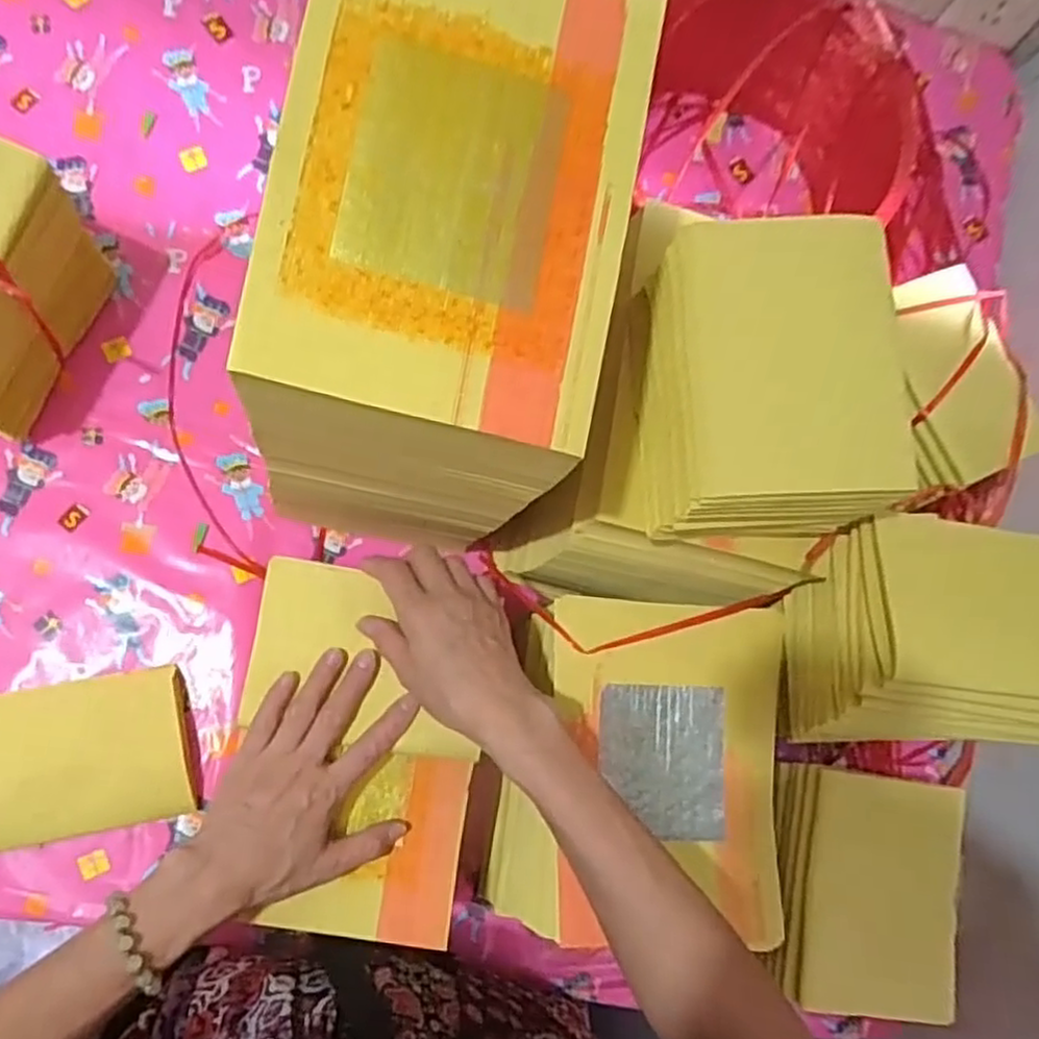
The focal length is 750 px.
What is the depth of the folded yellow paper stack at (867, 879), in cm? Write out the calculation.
Endpoints: (871, 774), (871, 1020)
Actual size: about 17.4 cm
Size in pixels = 1020 - 774 = 246 px
Distance = focal length * actual size / size in pixels = 750 * 17.4 / 246 = 53.0 cm
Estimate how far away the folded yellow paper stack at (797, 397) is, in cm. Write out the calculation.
Endpoints: (779, 218), (779, 536)
Actual size: about 19.1 cm
Size in pixels = 536 - 218 = 318 px
Distance = focal length * actual size / size in pixels = 750 * 19.1 / 318 = 45.0 cm
